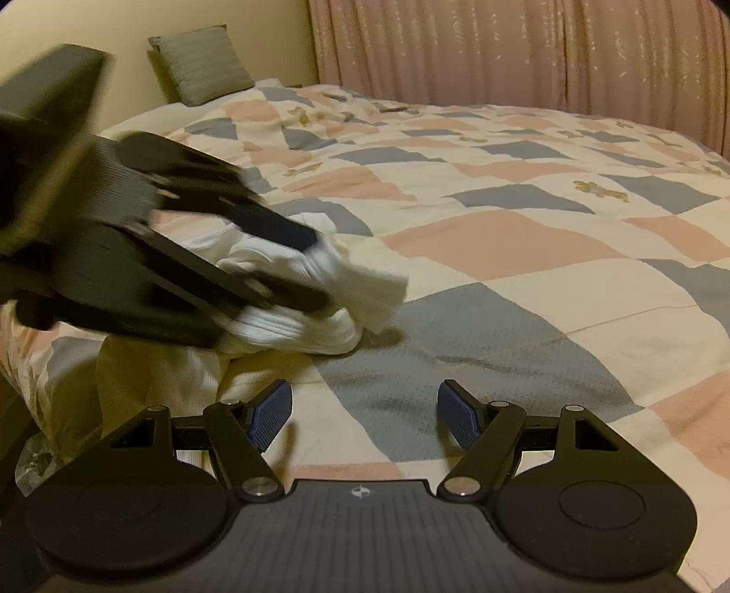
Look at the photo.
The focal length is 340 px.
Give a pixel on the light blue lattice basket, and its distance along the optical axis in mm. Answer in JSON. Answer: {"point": null, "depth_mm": null}
How far does the bed at column 525, row 256 lie from the point of view of this shot (mm)? Answer in JSON. Answer: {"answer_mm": 234}
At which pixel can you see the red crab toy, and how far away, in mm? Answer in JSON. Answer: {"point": null, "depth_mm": null}
How far away from the viewer does pixel column 190, row 114 sit (mm)? Answer in JSON. Answer: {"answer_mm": 970}
Who is nearer to the camera, the grey cushion or pixel column 534, row 42? Answer in JSON. Answer: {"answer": "grey cushion"}
